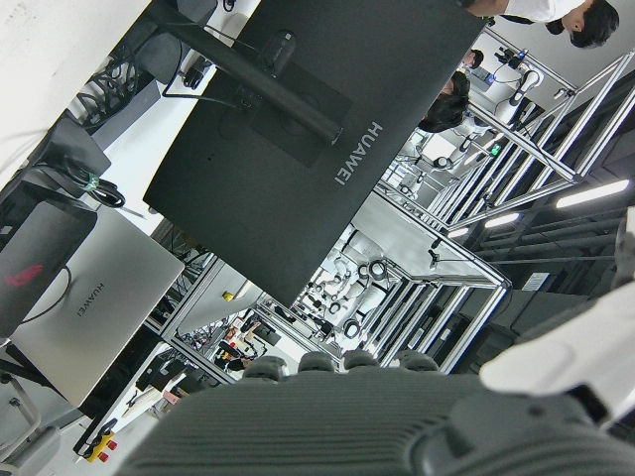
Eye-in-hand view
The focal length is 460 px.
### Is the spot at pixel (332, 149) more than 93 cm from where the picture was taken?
no

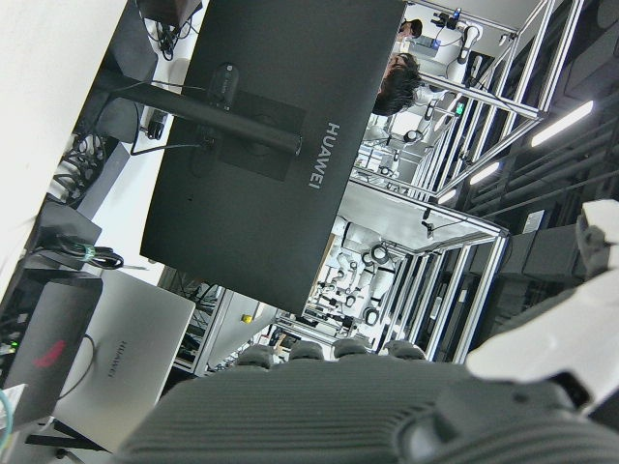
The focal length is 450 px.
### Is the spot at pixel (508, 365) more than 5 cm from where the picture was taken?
yes

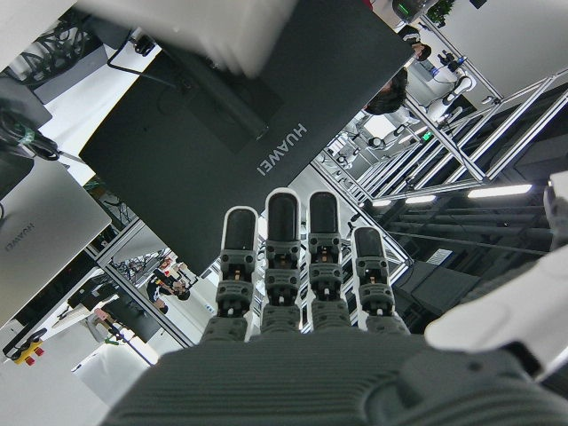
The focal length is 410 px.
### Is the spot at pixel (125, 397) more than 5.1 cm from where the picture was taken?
yes

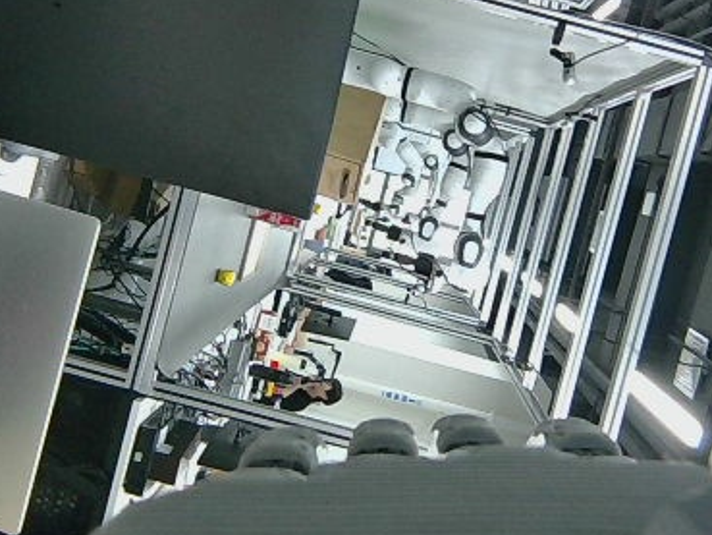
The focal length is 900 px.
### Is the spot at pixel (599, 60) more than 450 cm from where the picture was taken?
no

